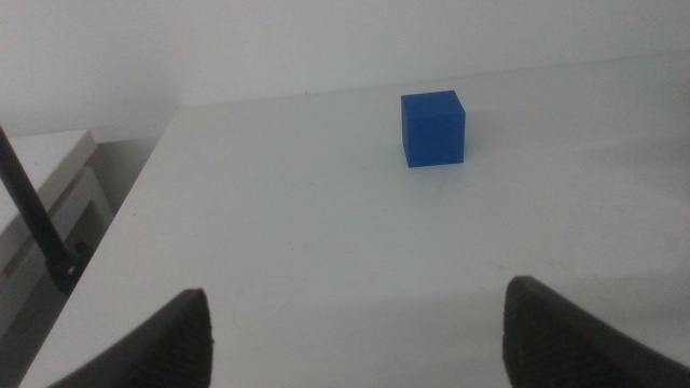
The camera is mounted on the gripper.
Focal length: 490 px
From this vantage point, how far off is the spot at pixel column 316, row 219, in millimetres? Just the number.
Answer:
400
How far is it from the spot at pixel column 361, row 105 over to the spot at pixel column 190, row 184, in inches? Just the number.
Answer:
8.8
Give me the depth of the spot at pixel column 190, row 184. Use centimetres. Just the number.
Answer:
47.3
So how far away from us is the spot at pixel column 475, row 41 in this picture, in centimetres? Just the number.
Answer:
59.1
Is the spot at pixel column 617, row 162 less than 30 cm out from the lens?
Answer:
no
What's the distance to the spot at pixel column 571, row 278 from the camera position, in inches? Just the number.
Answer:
12.3
